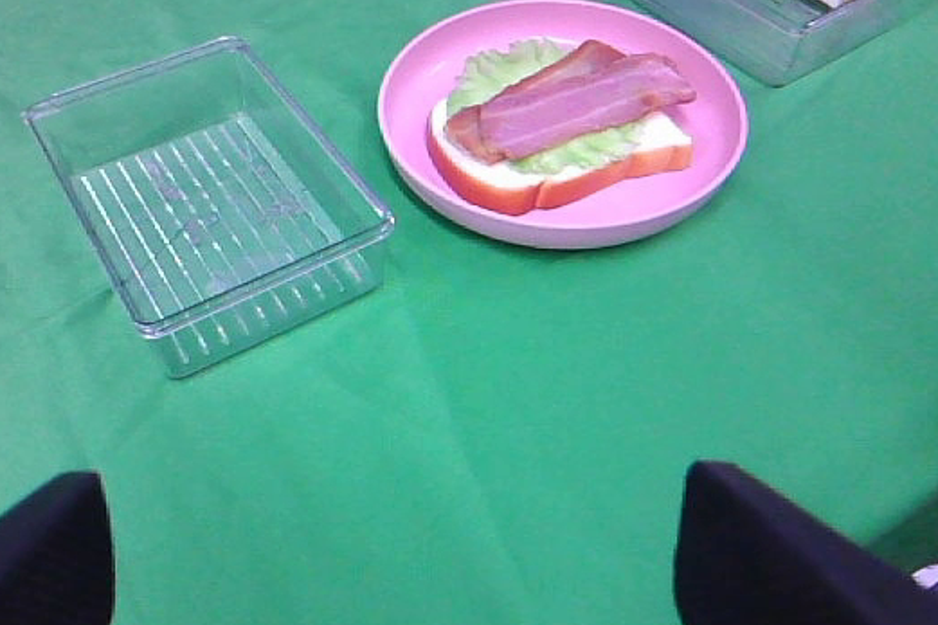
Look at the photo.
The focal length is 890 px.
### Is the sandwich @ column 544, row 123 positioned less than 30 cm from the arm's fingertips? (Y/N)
N

